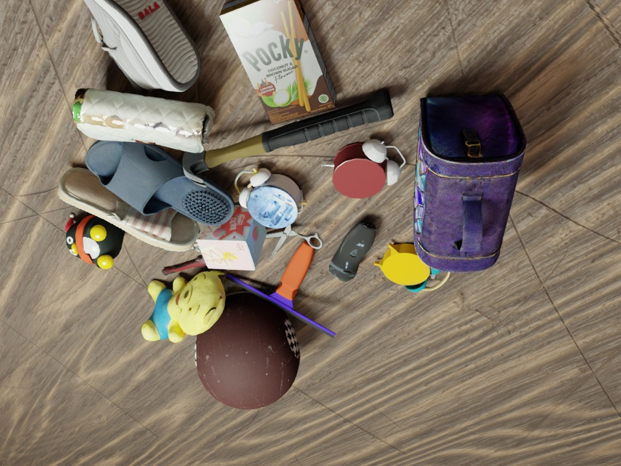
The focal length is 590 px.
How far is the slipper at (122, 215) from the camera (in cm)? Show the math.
Edge pixels: (59, 179), (194, 242)
Actual size parallel to the image plane ≈ 26.4 cm
Apparent size = √((194 - 59)² + (242 - 179)²) = 149 px
Distance = focal length × actual size / apparent size = 590 × 26.4 / 149 = 104.5 cm
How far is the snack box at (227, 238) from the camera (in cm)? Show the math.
Edge pixels: (197, 237), (265, 237)
Actual size parallel to the image plane ≈ 12.3 cm
Apparent size = 265 - 197 = 68 px
Distance = focal length × actual size / apparent size = 590 × 12.3 / 68 = 106.7 cm
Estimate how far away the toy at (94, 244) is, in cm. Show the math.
Edge pixels: (65, 225), (121, 249)
Actual size parallel to the image plane ≈ 11.7 cm
Apparent size = √((121 - 65)² + (249 - 225)²) = 61 px
Distance = focal length × actual size / apparent size = 590 × 11.7 / 61 = 113.2 cm
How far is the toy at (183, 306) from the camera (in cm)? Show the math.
Edge pixels: (148, 293), (225, 293)
Actual size parallel to the image plane ≈ 15.6 cm
Apparent size = 225 - 148 = 77 px
Distance = focal length × actual size / apparent size = 590 × 15.6 / 77 = 119.5 cm
